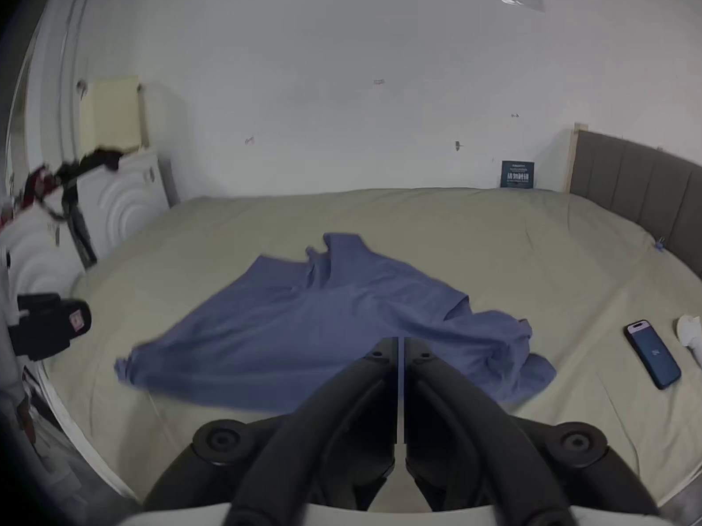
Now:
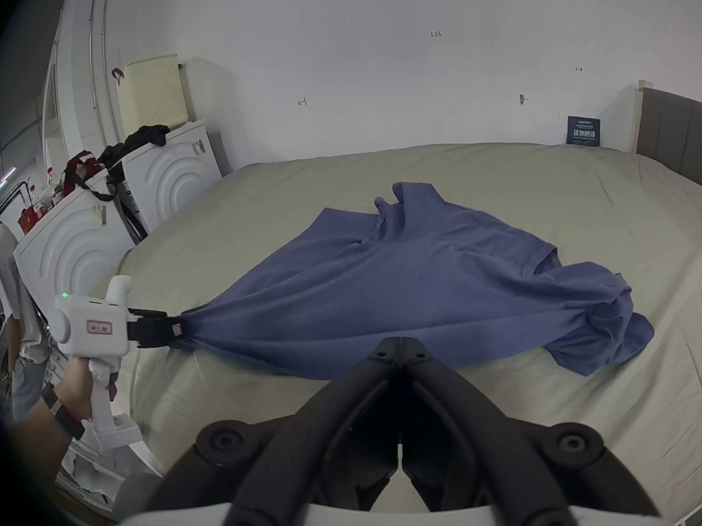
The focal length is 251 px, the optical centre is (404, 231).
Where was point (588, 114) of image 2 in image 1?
[522, 158]
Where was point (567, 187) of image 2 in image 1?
[491, 233]
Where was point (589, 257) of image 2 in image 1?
[495, 306]
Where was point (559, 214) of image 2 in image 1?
[477, 261]
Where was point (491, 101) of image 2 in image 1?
[428, 148]
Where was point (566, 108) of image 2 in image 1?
[500, 153]
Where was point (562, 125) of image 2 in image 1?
[496, 169]
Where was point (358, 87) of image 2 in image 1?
[303, 129]
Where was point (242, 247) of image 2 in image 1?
[185, 287]
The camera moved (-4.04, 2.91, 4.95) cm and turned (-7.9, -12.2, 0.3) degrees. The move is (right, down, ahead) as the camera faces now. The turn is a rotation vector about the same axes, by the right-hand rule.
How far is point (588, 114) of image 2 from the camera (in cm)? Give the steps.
In image 1: (522, 158)
Lens distortion: too large to triangulate
Depth by eye: about 84.5 cm
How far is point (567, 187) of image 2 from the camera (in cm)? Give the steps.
In image 1: (491, 233)
Lens distortion: too large to triangulate
Depth by eye: about 53.7 cm
